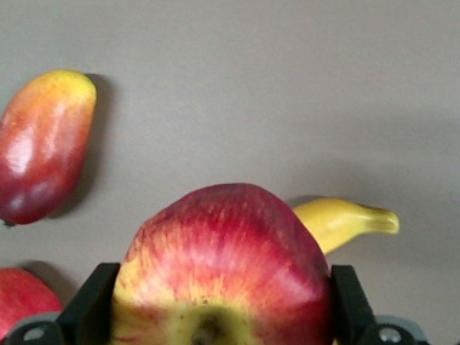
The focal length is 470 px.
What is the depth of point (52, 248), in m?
0.38
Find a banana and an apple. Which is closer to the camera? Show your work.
Banana: pixel (335, 222), depth ≈ 33.2 cm
Apple: pixel (222, 304), depth ≈ 12.7 cm
Depths: 12.7 < 33.2
Closer to the camera: apple
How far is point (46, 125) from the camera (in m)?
0.33
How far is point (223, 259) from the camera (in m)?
0.13
